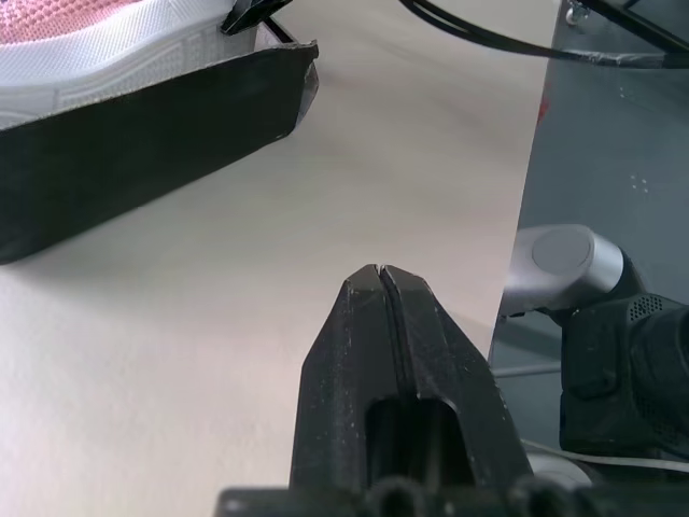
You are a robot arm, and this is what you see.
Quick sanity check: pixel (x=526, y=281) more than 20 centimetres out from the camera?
yes
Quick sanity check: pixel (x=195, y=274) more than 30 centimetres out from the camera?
no
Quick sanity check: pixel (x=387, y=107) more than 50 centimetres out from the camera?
no
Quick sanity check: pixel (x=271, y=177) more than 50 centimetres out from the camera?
no
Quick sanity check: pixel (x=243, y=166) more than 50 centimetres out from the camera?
no
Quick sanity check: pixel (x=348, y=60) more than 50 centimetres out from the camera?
no
